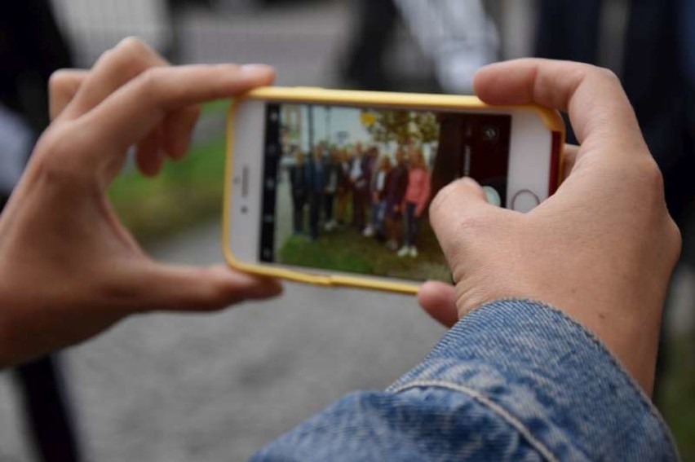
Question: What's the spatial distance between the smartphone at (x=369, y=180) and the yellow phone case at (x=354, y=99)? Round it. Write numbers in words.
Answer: three centimetres

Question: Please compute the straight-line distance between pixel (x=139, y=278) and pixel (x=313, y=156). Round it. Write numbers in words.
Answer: nine centimetres

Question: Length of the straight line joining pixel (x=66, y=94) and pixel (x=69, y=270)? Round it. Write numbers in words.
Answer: eight centimetres

